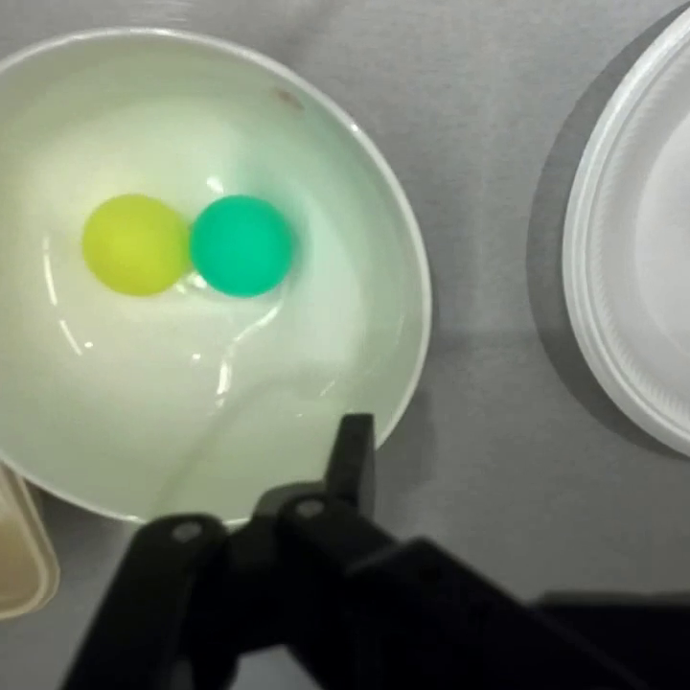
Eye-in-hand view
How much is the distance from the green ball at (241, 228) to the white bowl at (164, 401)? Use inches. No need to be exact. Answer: 3 inches.
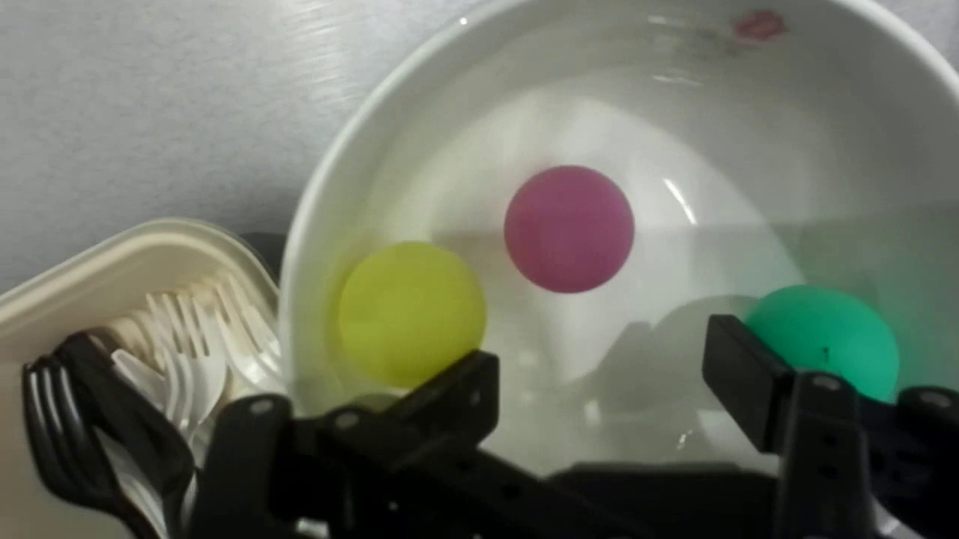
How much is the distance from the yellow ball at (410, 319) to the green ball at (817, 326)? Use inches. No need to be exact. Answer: 4 inches.
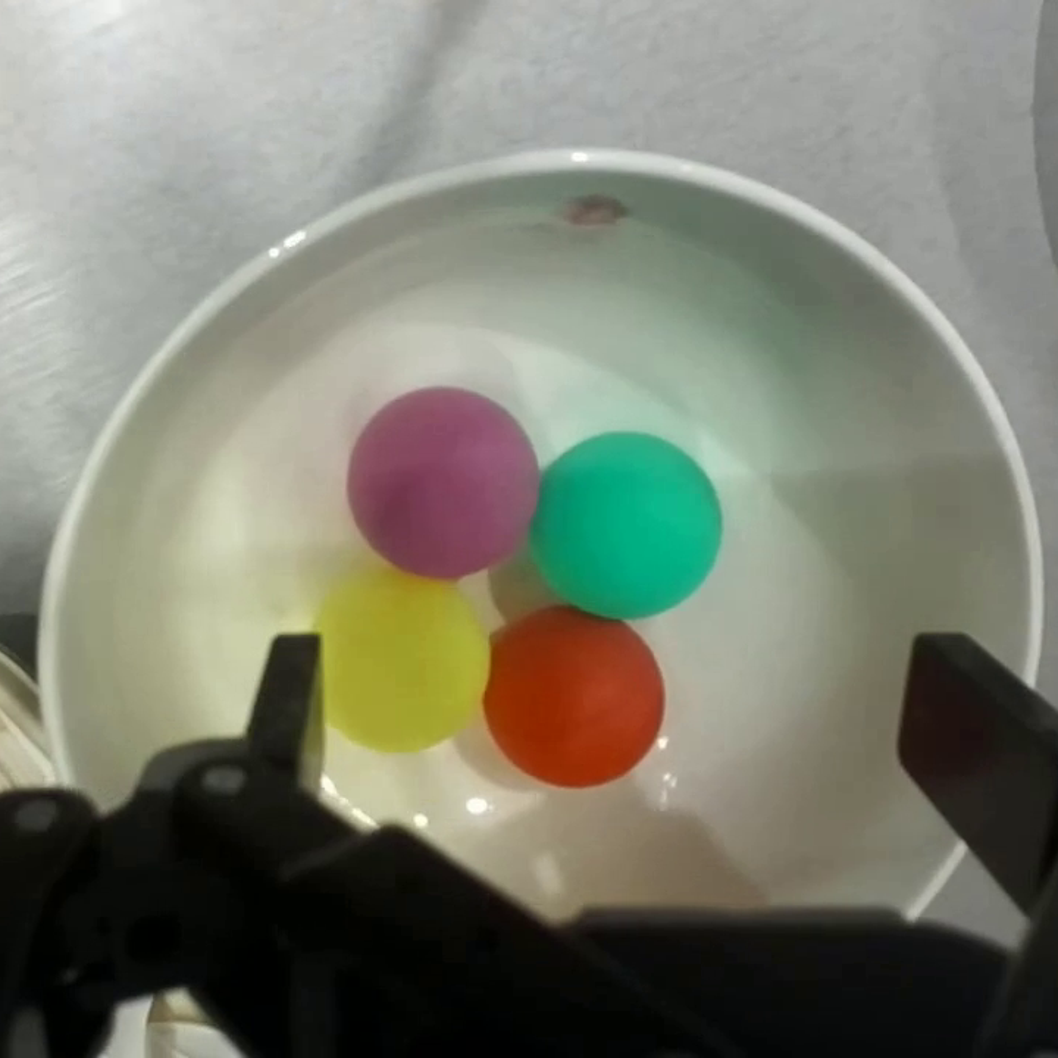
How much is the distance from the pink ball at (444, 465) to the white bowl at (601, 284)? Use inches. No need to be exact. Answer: 2 inches.
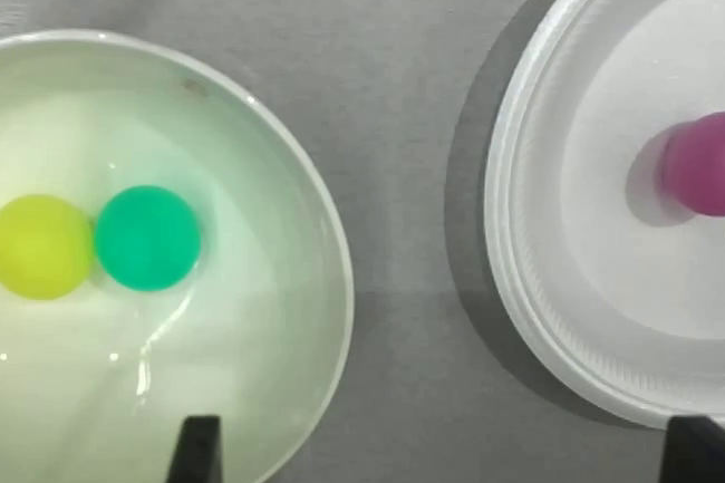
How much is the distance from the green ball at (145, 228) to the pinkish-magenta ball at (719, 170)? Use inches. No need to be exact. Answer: 8 inches.
